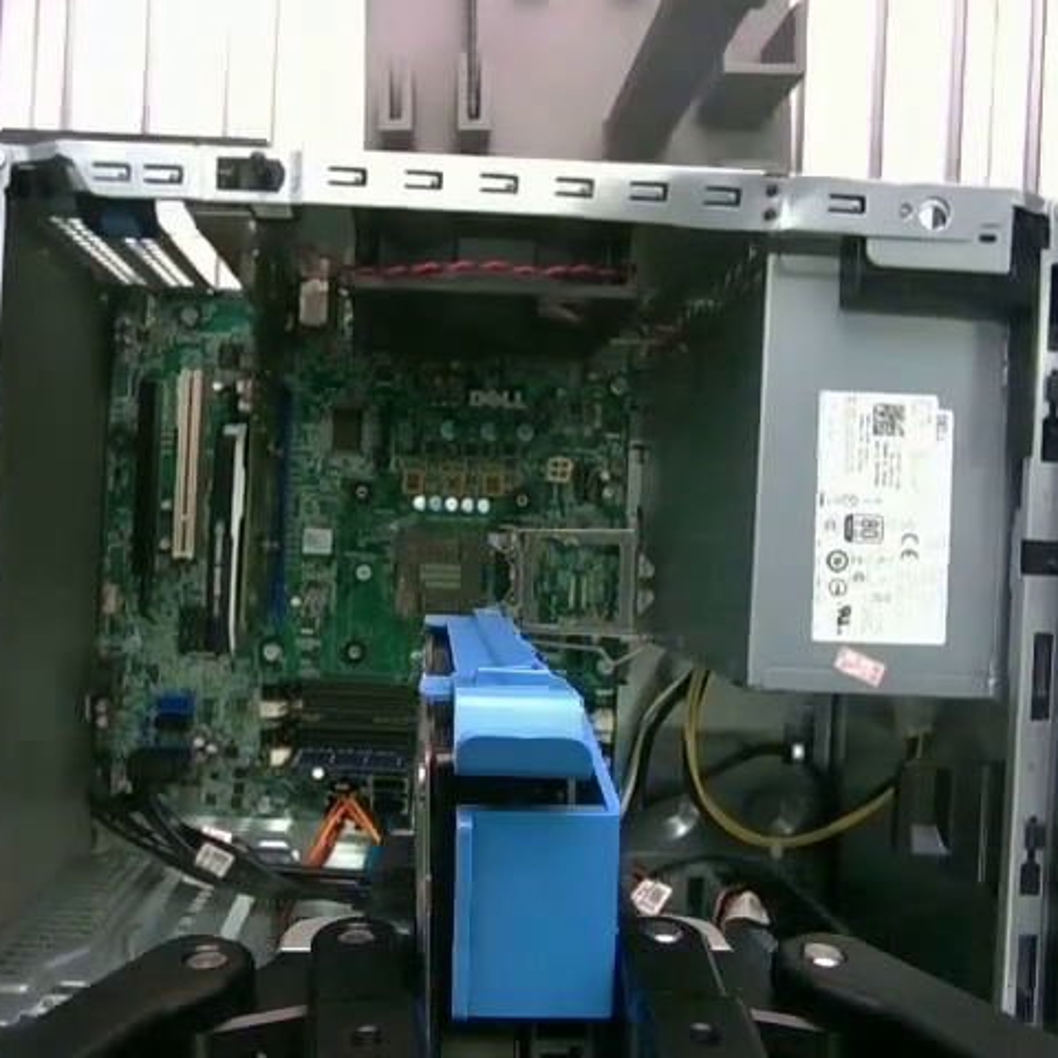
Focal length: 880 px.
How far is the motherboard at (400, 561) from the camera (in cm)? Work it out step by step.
True span ≈ 24.3 cm
Edge pixels: (107, 543), (635, 577)
Span in pixels = √((635 - 107)² + (577 - 543)²) = 529 px
Distance = focal length × true span / span in pixels = 880 × 24.3 / 529 = 40.4 cm
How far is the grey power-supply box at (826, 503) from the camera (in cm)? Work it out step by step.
True span ≈ 13.5 cm
Edge pixels: (821, 691), (834, 257)
Span in pixels = √((834 - 821)² + (691 - 257)²) = 434 px
Distance = focal length × true span / span in pixels = 880 × 13.5 / 434 = 27.4 cm
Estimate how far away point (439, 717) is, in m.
0.132
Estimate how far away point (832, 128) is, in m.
0.432
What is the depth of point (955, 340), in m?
0.270
